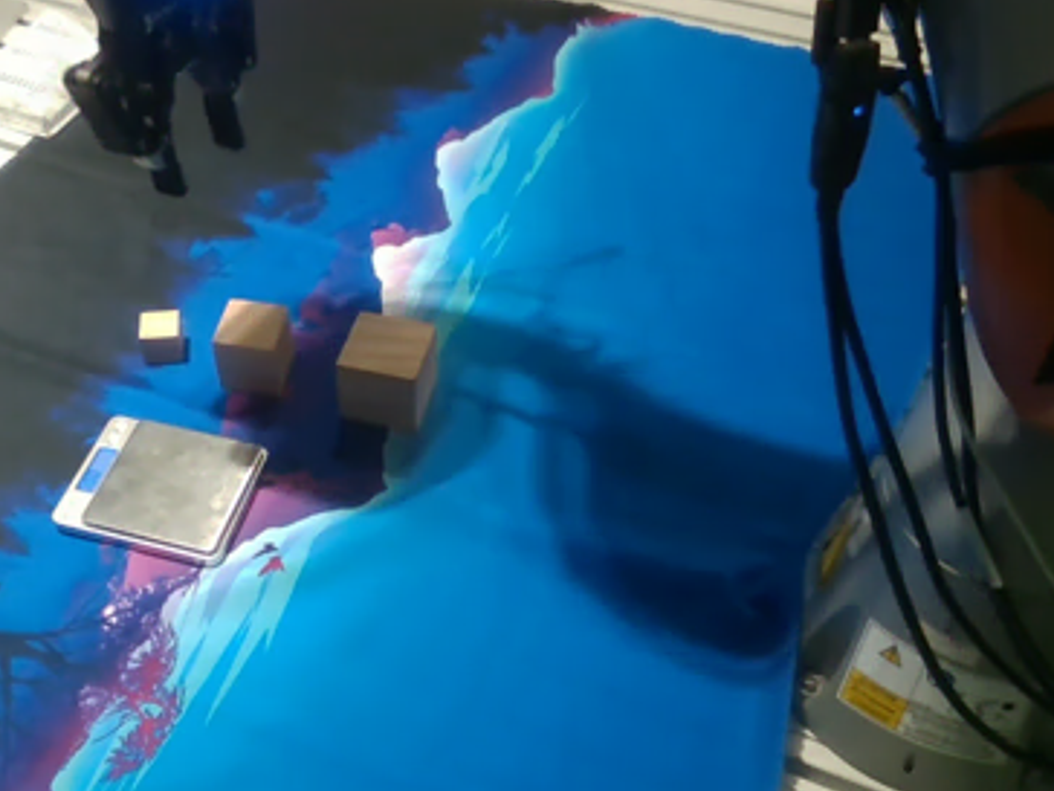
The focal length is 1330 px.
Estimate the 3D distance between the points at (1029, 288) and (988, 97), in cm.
7.1
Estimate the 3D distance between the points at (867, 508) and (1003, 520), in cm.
7.9
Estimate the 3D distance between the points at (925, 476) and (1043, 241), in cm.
22.0
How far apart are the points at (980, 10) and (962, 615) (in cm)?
32.2
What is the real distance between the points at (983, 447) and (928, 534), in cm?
5.1
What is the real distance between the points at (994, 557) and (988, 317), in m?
0.188
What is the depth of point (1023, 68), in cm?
46.7
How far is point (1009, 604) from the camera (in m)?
0.649
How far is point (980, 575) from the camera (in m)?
0.653
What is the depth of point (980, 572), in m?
0.653
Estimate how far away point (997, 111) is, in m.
0.479
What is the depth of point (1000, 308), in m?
0.502
